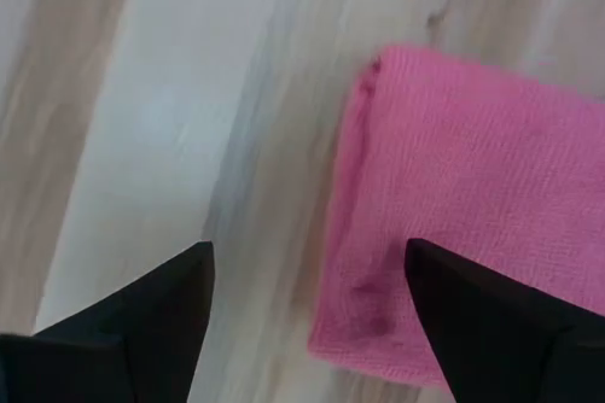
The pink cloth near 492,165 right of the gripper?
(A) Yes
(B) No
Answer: (A) Yes
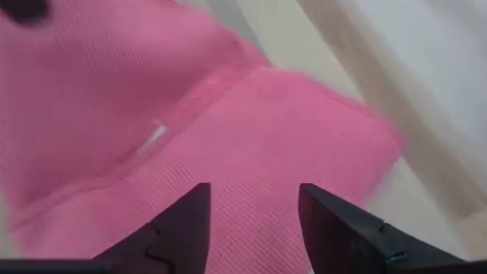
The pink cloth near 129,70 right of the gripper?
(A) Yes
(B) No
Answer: (B) No
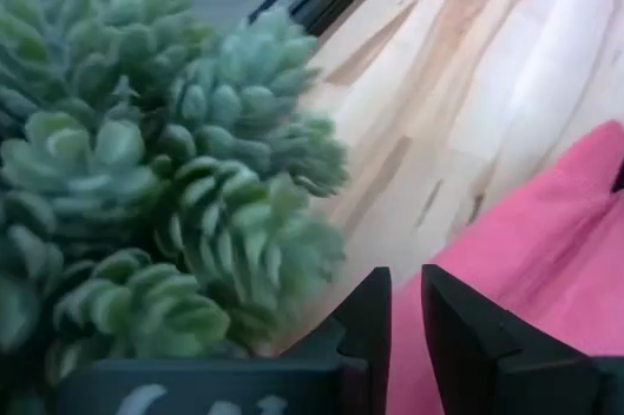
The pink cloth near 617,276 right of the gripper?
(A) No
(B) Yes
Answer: (B) Yes
